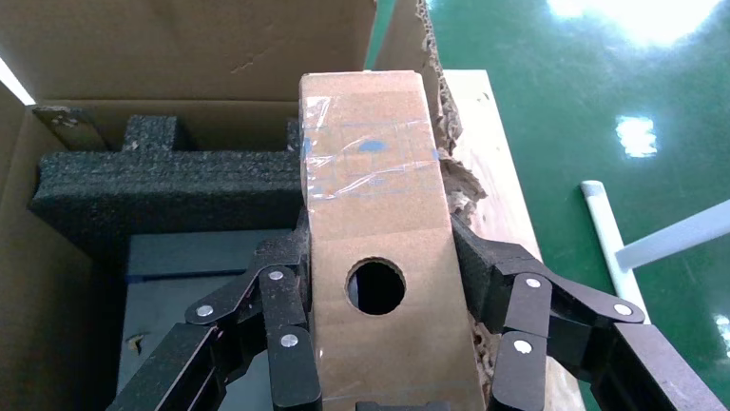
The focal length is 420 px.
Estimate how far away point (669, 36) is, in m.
1.693
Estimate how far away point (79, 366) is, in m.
0.401
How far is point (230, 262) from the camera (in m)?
0.414
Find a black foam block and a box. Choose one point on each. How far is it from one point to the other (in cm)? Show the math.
Black foam block: pixel (154, 189), depth ≈ 34.6 cm
Box: pixel (196, 51), depth ≈ 32.9 cm
Offset in the image plane ≈ 11.6 cm
Depth offset = 34.6 − 32.9 = 1.7 cm
Distance = √(offset in the image plane² + depth offset²) = √(11.6² + 1.7²) = 11.7 cm
